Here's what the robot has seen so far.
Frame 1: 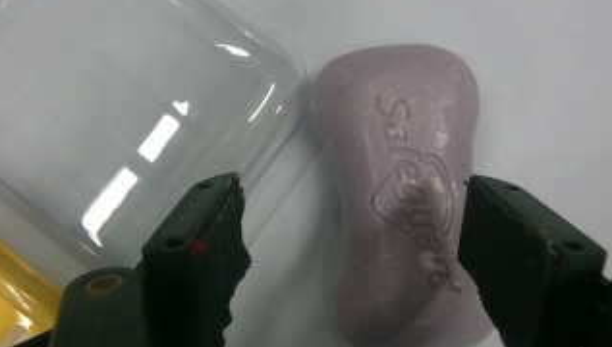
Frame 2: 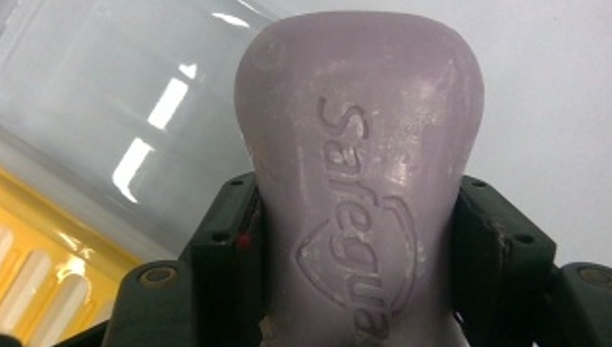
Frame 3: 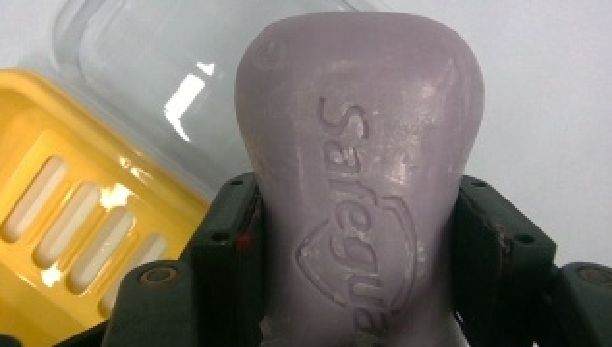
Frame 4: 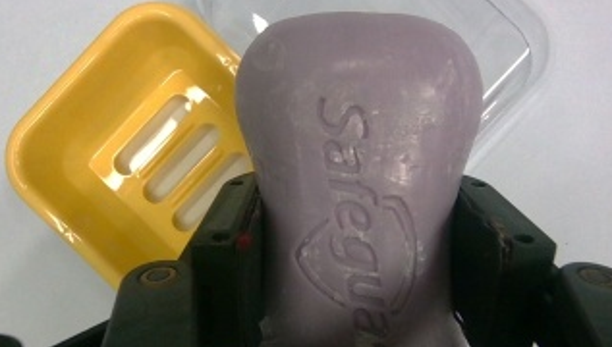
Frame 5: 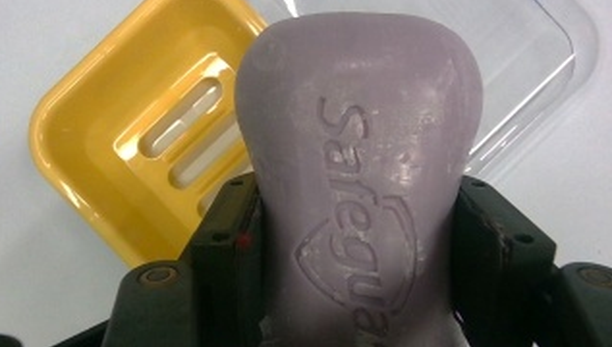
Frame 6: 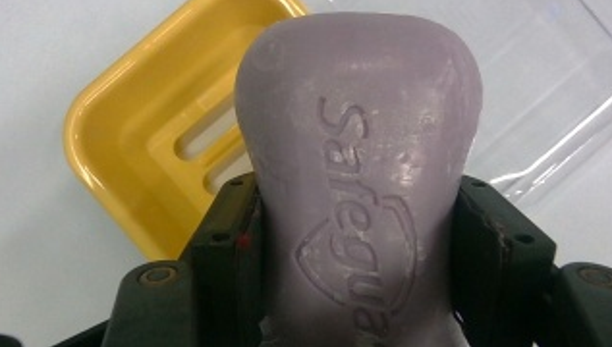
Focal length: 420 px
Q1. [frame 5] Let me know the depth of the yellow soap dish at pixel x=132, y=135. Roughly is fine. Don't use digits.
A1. Seven inches.

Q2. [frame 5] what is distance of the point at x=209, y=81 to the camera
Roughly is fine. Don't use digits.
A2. Seven inches.

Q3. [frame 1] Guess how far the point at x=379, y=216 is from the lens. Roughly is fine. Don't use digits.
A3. Four inches.

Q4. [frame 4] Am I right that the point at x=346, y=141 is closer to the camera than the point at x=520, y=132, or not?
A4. Yes.

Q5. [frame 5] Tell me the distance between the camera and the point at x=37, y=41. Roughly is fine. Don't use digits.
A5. Seven inches.

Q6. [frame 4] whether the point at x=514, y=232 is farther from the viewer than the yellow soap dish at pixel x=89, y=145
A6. No.

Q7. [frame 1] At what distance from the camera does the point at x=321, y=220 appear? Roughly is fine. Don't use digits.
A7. Six inches.

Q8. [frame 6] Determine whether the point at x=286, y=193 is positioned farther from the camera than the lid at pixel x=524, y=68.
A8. No.

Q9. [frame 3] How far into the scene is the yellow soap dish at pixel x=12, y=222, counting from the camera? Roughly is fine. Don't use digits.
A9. Seven inches.

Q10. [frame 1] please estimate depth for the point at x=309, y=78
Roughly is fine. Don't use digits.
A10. Six inches.

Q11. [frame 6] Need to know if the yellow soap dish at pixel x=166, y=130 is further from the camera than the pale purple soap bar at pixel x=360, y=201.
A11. Yes.

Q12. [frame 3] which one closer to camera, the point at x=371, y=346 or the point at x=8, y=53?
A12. The point at x=371, y=346.

